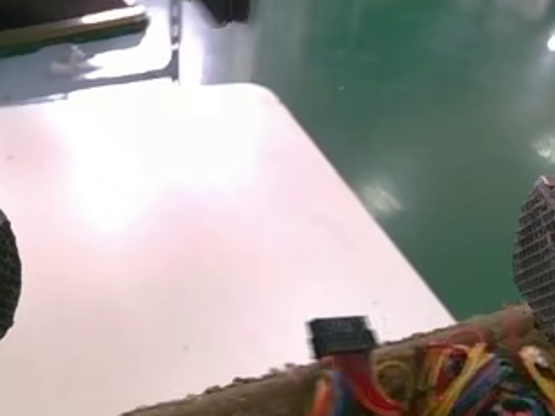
<question>hey which is further back, the spot at (541, 54) or the spot at (543, 133)</question>
<answer>Seen from the camera, of the spot at (541, 54) and the spot at (543, 133) the further one is the spot at (541, 54).</answer>
<question>Less than 18 feet between the lens and the spot at (454, 115)? Write 1 for yes and 0 for no.</question>
<answer>1</answer>
<question>Range to the spot at (357, 13), in feet? No need to be exact.</question>
<answer>The spot at (357, 13) appears at a camera distance of 9 feet.</answer>
<question>Quick one: depth of the spot at (513, 168), in feet? No need to be exact.</question>
<answer>The camera sees the spot at (513, 168) at a depth of 7 feet.</answer>
